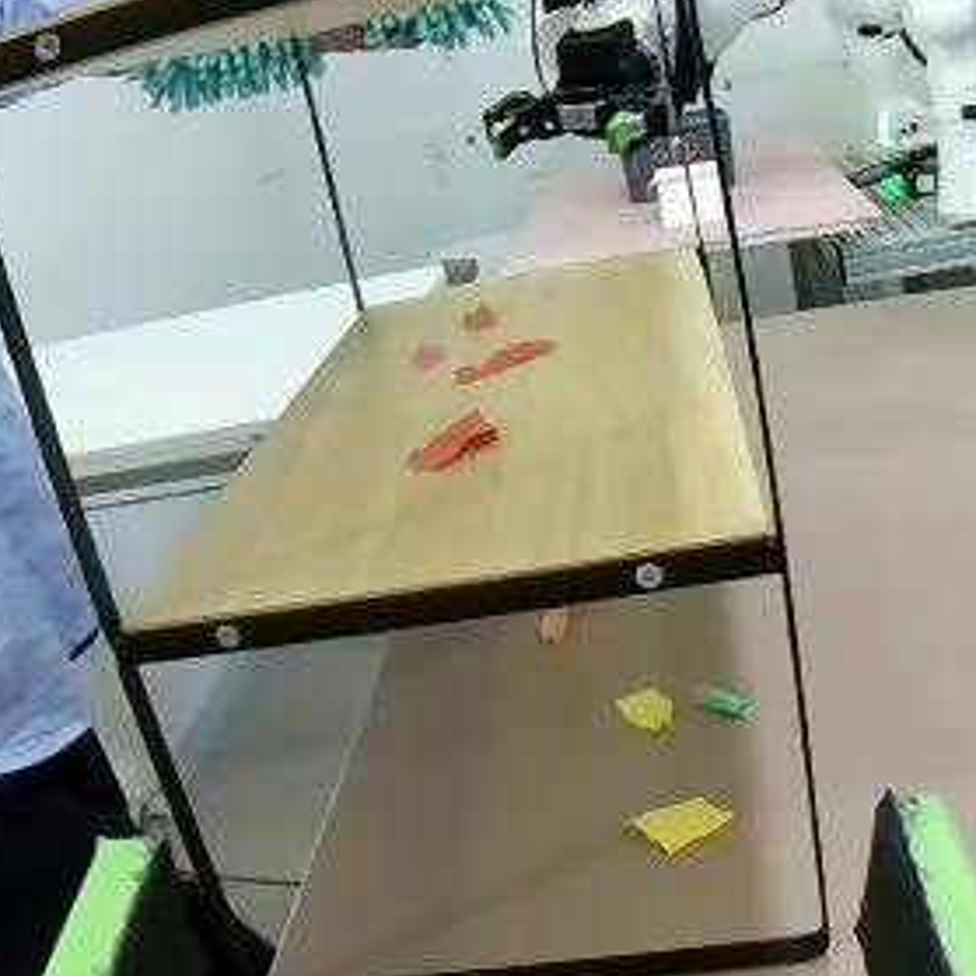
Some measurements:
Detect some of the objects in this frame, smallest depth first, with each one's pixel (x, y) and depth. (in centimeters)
red paper scrap: [470, 432], 47.2 cm
yellow paper scrap: [676, 827], 48.3 cm

